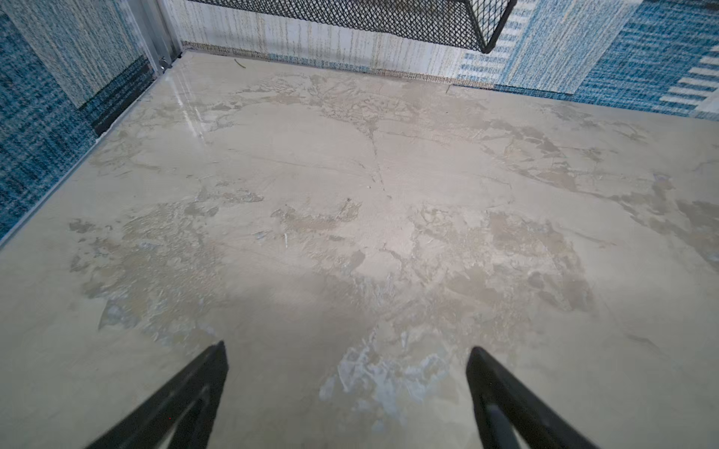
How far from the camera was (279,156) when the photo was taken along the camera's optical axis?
24.0cm

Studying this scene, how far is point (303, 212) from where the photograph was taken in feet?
0.673

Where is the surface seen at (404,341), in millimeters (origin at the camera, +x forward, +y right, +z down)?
(158, 35, 72)

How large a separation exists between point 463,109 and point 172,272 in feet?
1.153

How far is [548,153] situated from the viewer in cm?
28.8

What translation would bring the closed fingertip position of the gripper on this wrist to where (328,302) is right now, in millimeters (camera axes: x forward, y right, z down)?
(71, -13, 1)

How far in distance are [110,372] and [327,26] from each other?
399 mm

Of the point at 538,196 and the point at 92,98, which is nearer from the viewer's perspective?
the point at 538,196

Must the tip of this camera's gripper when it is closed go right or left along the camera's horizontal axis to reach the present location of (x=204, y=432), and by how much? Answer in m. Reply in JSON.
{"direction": "left", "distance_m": 0.047}

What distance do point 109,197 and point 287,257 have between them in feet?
0.485

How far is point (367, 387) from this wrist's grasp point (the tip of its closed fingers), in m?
0.062

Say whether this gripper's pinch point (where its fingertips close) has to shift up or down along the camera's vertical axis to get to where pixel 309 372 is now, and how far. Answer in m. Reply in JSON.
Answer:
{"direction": "down", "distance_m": 0.032}

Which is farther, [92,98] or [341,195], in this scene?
[92,98]

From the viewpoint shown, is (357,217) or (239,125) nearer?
(357,217)

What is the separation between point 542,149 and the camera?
0.292 metres

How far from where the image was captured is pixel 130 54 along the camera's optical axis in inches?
12.24

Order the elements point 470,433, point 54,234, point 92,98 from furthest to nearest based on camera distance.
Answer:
1. point 92,98
2. point 54,234
3. point 470,433

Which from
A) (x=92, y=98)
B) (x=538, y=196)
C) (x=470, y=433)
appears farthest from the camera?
(x=92, y=98)

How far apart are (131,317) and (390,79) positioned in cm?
36.4

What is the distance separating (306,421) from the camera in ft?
0.429

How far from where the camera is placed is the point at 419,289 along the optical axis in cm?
17.8

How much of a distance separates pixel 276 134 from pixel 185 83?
0.464 feet

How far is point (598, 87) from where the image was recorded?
38.8cm

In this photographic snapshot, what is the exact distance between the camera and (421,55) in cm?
37.4

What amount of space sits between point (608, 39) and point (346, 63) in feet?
1.187

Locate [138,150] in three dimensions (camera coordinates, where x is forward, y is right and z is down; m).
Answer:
(0.228, -0.189, -0.058)

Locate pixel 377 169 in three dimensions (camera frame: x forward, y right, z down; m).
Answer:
(0.243, 0.029, -0.044)
